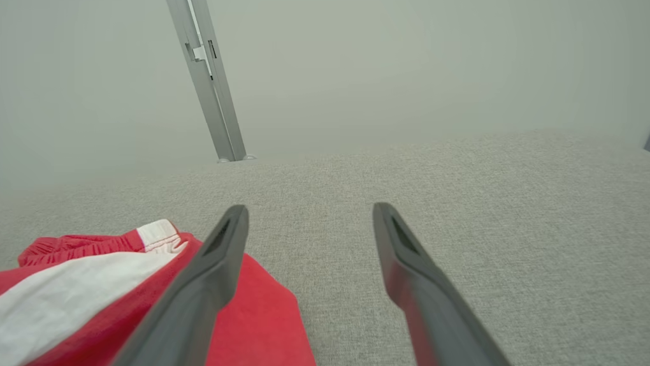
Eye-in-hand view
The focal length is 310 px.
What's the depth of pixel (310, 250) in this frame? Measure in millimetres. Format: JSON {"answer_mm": 260}
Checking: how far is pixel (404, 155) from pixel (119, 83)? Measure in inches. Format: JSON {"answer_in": 25.1}
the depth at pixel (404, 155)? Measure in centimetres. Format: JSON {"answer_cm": 40.0}
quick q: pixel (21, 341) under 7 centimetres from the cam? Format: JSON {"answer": false}
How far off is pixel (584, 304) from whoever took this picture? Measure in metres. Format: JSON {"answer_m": 0.204}
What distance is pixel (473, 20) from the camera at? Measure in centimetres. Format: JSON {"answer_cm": 61.1}
